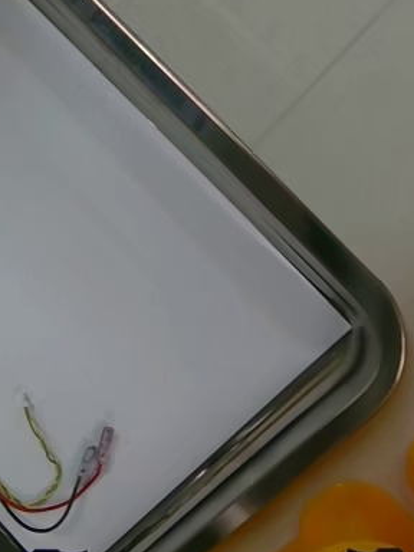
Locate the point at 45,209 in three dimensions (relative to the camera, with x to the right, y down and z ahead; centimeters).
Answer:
(-8.0, -3.3, 28.2)

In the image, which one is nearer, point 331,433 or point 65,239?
point 331,433

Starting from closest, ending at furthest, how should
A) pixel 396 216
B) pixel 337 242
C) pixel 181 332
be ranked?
pixel 337 242, pixel 396 216, pixel 181 332

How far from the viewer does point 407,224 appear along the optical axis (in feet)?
0.83

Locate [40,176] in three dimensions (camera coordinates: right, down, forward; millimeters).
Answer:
(-82, -49, 281)

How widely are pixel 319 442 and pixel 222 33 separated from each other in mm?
187

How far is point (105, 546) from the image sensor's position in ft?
0.96

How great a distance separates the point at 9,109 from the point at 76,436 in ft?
0.55

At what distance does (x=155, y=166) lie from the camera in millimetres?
270

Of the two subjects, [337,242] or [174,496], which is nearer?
[337,242]

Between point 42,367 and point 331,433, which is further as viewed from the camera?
point 42,367

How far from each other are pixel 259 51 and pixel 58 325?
0.535ft

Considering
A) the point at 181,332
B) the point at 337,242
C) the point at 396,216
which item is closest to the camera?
the point at 337,242

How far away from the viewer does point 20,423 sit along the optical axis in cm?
29.6

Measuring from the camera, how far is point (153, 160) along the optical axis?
0.27 metres

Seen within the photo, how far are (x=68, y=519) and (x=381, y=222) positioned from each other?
0.22m

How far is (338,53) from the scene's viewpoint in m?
0.25

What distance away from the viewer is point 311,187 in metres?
0.26

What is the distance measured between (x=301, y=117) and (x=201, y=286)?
0.09 metres

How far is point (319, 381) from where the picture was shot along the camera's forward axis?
0.26m

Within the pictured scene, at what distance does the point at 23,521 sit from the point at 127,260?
0.15 meters

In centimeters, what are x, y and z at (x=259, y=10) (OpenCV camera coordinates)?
(2.4, -11.9, 25.7)

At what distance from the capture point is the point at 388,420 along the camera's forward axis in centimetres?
26.3
